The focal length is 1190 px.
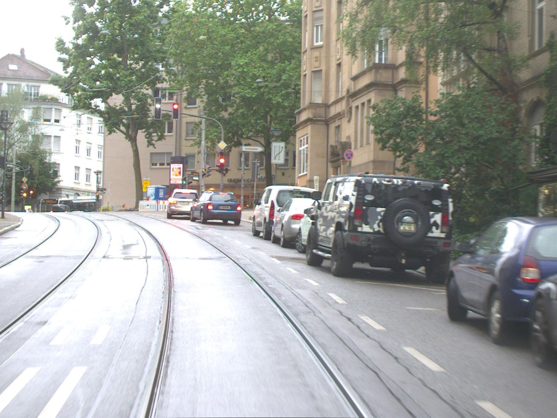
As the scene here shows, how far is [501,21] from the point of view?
101 ft

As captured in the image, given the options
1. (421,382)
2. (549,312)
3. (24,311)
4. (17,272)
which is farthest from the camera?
(17,272)

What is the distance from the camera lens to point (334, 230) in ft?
78.8

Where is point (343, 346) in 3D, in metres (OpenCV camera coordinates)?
(0.62, 1.31, 11.51)

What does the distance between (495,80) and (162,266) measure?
14993mm

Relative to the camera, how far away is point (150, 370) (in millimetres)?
9950

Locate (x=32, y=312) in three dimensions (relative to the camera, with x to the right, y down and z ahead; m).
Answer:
(-2.97, 1.24, 14.36)

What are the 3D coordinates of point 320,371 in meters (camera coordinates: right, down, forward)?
(0.35, 1.35, 10.01)

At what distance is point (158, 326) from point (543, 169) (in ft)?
58.1

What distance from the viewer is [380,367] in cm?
1047

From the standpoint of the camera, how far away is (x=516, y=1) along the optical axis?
105 ft

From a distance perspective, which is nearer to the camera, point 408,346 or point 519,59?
point 408,346

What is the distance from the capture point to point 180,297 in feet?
53.6

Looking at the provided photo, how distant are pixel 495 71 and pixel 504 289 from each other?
19374 millimetres

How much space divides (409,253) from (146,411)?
1394 centimetres

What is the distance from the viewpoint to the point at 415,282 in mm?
21206

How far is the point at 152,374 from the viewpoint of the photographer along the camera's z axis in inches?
382

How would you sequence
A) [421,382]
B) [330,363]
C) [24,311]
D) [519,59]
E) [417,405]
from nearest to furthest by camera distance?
[417,405]
[421,382]
[330,363]
[24,311]
[519,59]

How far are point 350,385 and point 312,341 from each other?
2749mm

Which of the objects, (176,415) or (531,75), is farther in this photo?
(531,75)

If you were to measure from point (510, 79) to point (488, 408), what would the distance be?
79.9ft

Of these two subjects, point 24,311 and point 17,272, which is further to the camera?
point 17,272

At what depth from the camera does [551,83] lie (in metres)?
34.3
